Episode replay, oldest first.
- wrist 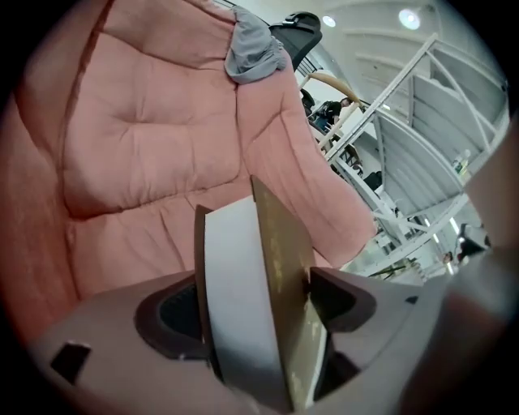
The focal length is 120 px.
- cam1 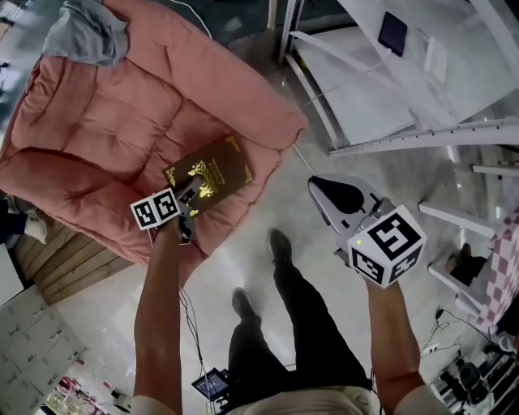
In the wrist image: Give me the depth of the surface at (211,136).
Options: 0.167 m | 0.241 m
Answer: 0.241 m
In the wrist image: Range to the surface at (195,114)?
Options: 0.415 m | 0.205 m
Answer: 0.205 m
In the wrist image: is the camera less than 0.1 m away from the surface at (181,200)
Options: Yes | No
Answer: No
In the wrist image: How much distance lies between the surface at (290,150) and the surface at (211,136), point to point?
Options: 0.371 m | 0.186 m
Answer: 0.186 m
